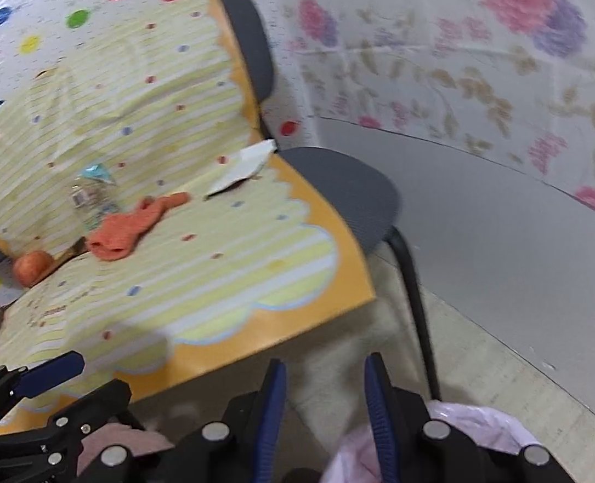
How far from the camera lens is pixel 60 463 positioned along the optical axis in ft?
0.30

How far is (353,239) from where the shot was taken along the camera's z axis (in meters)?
0.31

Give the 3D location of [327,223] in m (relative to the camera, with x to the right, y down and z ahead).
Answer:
(0.028, -0.018, 0.325)

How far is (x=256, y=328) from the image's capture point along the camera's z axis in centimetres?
28.1

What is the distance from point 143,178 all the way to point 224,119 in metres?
0.18

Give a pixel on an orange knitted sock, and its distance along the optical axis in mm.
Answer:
(132, 227), 439 mm

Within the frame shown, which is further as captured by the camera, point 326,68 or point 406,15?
point 326,68

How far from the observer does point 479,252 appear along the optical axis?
59.4 centimetres

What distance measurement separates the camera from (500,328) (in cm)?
62.4

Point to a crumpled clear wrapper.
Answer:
(94, 196)

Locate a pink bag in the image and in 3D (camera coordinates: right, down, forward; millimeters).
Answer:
(505,432), at (230, 206, 278)

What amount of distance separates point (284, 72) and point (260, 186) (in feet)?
1.78

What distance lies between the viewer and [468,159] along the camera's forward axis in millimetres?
518

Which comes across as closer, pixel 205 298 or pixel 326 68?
pixel 205 298

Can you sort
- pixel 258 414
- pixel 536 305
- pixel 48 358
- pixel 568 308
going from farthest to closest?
pixel 536 305
pixel 568 308
pixel 48 358
pixel 258 414

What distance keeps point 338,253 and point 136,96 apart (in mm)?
460

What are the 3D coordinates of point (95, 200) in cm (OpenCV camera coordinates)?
(-36.4, -8.4, 53.1)

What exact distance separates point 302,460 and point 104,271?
502mm

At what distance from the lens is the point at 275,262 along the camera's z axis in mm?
306

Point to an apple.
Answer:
(30,265)

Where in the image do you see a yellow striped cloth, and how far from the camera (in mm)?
(224, 267), 321 mm

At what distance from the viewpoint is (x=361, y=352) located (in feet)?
2.42
